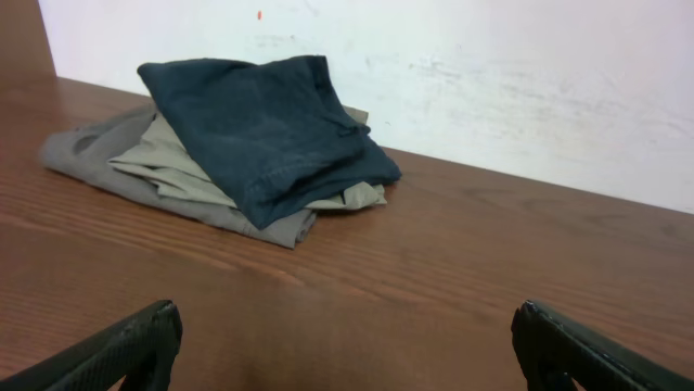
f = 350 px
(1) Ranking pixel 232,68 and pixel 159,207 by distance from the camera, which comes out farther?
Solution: Of pixel 232,68 and pixel 159,207, the camera is farther from pixel 232,68.
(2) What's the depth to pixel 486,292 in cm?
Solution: The camera sees pixel 486,292 at a depth of 35.6cm.
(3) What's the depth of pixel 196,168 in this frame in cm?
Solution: Measured from the camera, pixel 196,168 is 36.4cm away.
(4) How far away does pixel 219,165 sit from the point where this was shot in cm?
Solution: Looking through the camera, pixel 219,165 is about 36.1cm away.
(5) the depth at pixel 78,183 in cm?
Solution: The depth of pixel 78,183 is 37.4cm.
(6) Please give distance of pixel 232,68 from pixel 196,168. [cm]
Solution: Going straight from pixel 232,68 to pixel 196,168 covers 18.4cm.
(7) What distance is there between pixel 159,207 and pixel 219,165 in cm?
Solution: The real-world distance between pixel 159,207 and pixel 219,165 is approximately 7.8cm.
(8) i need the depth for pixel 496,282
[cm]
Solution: The camera sees pixel 496,282 at a depth of 37.2cm.
